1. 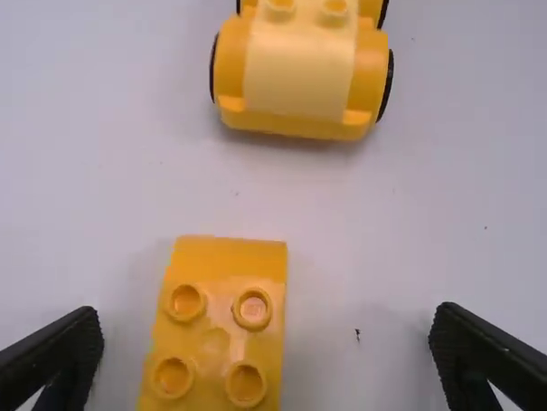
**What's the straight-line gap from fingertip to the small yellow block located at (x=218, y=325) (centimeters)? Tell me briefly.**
1.9 centimeters in a straight line.

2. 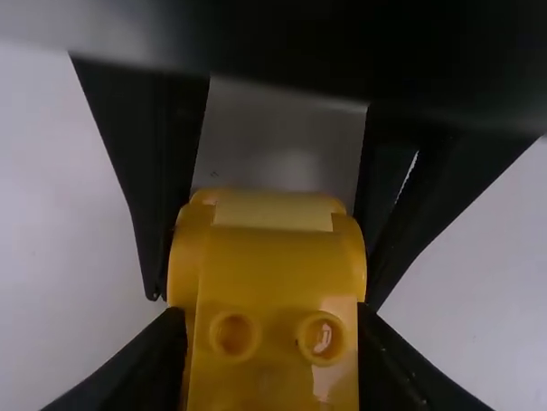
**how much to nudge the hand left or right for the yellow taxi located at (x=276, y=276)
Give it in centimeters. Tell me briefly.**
Around 0.2 centimeters right.

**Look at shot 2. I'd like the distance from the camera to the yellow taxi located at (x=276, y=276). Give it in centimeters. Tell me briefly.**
Roughly 7.9 centimeters from the viewpoint.

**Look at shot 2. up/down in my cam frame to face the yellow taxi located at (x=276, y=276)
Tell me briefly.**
Up.

